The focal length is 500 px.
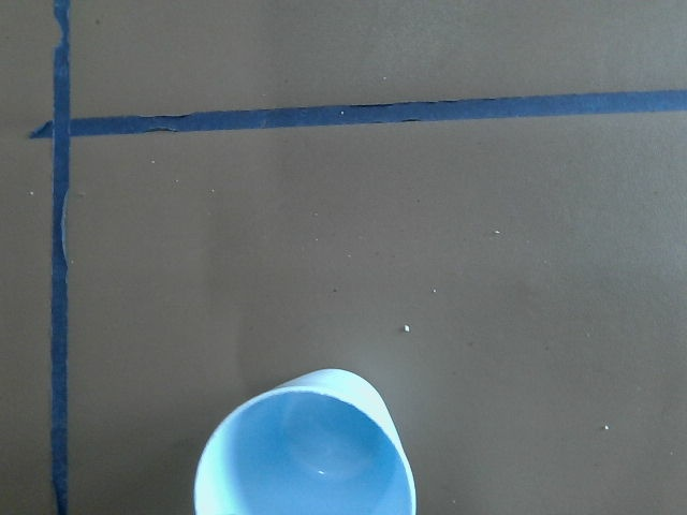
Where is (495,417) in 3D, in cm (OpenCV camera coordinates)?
(7.5, 8.1, 24.7)

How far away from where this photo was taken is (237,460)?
0.211 metres

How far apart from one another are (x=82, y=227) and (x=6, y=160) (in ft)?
0.194

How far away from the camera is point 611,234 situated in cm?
24.2

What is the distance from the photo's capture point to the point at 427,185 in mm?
251

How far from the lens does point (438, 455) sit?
25.0 cm

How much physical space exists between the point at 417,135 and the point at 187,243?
13.3 centimetres

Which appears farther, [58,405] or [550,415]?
[58,405]

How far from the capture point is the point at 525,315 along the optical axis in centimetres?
24.6

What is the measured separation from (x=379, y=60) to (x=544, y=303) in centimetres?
14.8

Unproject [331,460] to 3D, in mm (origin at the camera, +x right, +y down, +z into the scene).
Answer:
(-7, 104, 253)

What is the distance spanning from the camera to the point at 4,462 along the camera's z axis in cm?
27.4

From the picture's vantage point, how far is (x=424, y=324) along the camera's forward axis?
251 millimetres

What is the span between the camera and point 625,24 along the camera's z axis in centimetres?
24.2

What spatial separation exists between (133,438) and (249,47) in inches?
8.56

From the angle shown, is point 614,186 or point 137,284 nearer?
point 614,186

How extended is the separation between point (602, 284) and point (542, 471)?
0.097m

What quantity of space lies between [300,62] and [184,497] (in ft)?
0.779

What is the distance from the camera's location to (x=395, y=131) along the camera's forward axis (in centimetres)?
25.3

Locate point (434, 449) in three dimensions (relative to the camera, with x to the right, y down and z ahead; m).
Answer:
(0.045, 0.097, 0.250)
